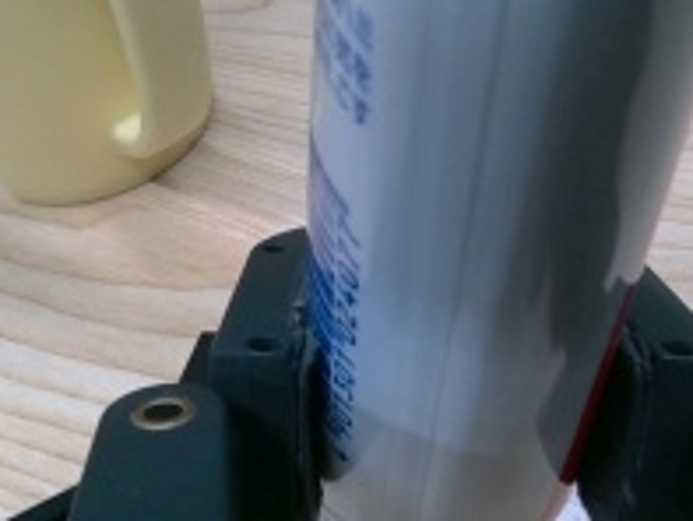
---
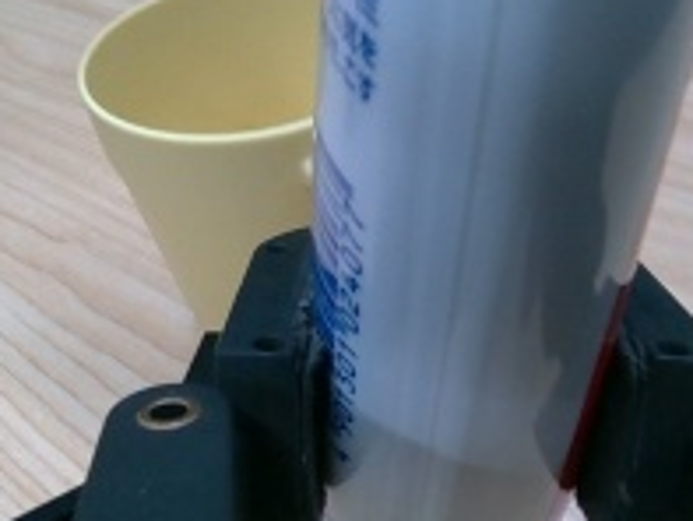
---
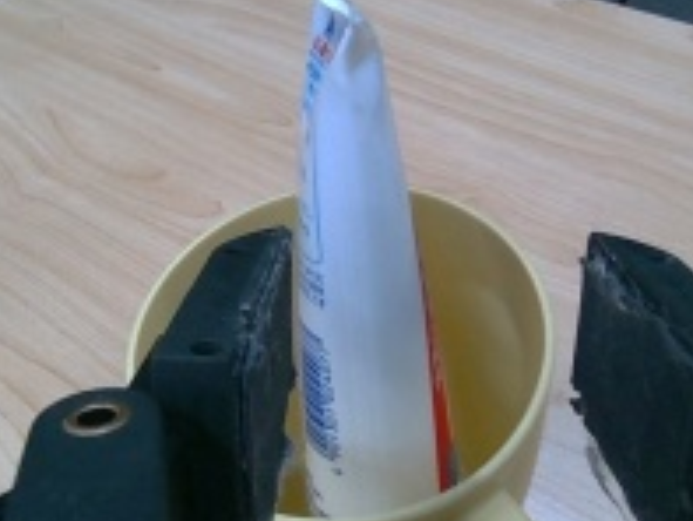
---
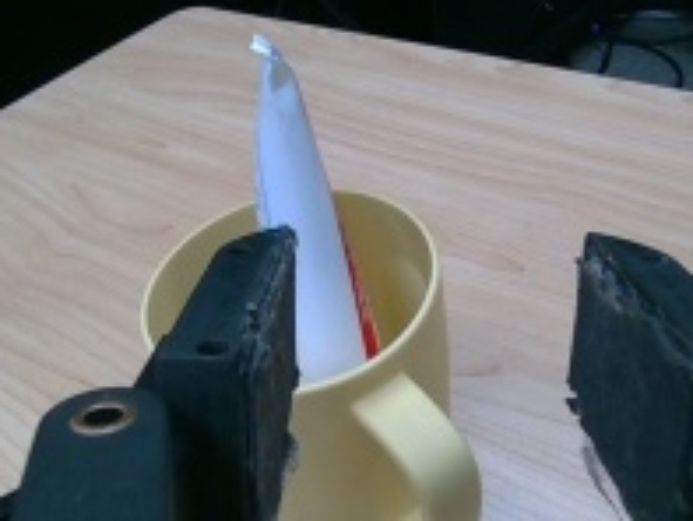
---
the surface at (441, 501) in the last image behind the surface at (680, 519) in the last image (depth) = 4.2 inches
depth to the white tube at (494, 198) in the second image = 2.4 inches
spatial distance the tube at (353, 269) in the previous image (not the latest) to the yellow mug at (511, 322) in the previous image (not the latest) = 2.2 inches
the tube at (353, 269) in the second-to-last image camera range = 5.2 inches
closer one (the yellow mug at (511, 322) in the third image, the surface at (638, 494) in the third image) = the surface at (638, 494) in the third image
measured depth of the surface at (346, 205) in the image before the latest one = 5.1 inches
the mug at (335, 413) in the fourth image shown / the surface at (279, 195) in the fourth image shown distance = 2.2 inches
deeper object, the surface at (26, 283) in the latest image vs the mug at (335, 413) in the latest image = the surface at (26, 283) in the latest image
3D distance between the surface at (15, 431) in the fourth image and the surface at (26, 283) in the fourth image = 4.1 inches
